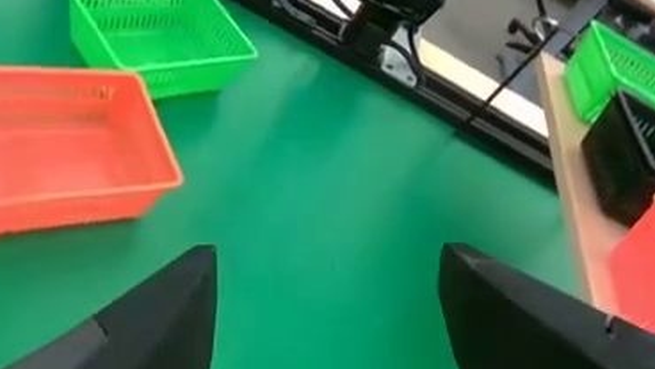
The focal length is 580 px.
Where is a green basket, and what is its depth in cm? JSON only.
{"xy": [155, 29], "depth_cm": 58.4}
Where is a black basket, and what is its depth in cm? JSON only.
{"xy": [646, 154], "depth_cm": 42.0}
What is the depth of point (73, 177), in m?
0.431
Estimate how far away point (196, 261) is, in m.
0.096
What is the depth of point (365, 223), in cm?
54.4
